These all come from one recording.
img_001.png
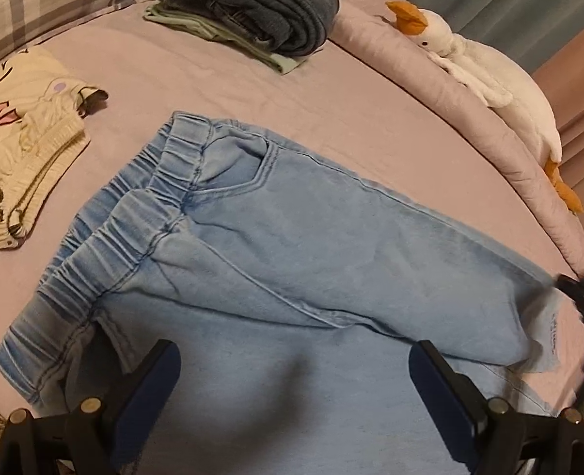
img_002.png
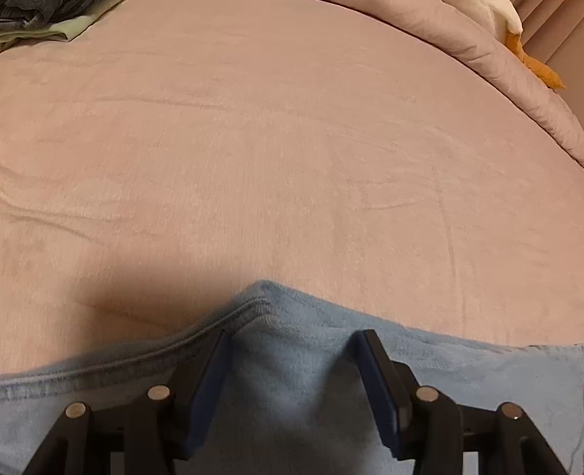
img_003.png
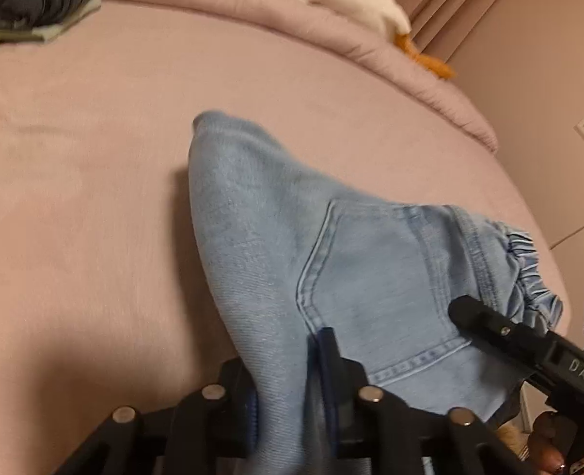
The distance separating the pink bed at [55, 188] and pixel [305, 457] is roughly 0.217 metres.
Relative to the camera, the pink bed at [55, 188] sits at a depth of 0.157 metres.
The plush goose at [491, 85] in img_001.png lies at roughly 0.593 metres from the camera.
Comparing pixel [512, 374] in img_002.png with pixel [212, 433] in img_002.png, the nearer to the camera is pixel [212, 433] in img_002.png.
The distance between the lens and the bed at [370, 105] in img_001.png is 0.415 metres.
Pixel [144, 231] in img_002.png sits 0.131 metres from the camera.
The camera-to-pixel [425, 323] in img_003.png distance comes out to 0.156 metres.
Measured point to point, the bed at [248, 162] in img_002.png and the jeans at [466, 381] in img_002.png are 0.178 metres apart.
